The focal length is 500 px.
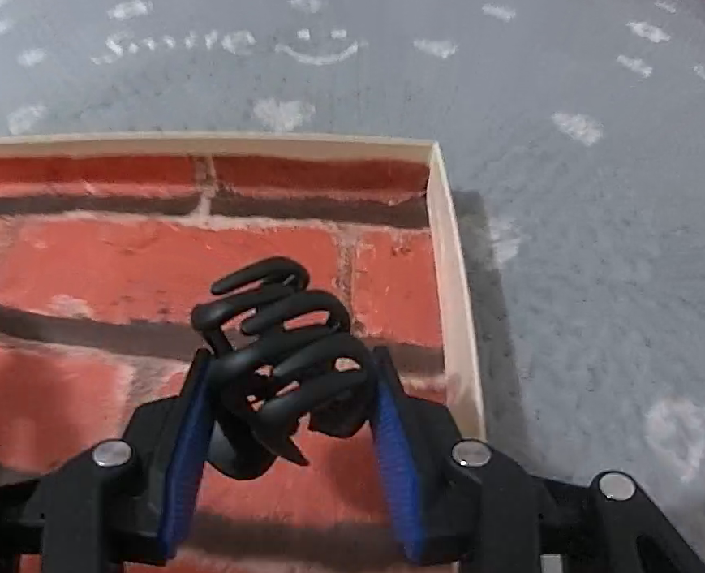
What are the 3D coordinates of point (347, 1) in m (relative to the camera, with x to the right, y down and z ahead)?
(0.002, -0.287, 0.449)

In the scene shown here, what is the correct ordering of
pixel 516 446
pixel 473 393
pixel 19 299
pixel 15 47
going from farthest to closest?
pixel 15 47
pixel 19 299
pixel 516 446
pixel 473 393

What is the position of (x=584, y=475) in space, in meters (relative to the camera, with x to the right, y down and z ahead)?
(0.092, 0.076, 0.173)

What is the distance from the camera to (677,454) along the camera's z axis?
0.571ft

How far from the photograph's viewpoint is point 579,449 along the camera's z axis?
18.0cm

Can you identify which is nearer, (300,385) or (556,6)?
(300,385)

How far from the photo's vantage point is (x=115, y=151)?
0.793 ft

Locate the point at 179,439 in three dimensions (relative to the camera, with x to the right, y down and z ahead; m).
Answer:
(-0.028, 0.026, 0.078)

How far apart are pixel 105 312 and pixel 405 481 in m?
0.179

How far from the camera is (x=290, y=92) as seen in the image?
1.082 ft

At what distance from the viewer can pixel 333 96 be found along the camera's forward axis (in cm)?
32.8

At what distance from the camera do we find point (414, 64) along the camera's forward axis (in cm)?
36.3

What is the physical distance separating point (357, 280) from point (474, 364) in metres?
0.079

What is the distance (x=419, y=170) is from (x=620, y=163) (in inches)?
5.95

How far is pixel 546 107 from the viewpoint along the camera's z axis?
0.329m

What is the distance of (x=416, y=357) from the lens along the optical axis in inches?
8.05

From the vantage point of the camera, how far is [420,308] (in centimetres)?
21.9

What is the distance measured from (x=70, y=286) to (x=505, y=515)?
220mm

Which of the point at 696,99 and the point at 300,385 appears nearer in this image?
the point at 300,385

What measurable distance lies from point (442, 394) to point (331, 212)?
0.359ft

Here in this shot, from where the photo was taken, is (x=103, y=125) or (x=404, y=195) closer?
(x=404, y=195)

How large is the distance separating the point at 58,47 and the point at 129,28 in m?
0.077

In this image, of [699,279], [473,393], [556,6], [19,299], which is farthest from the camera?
[556,6]
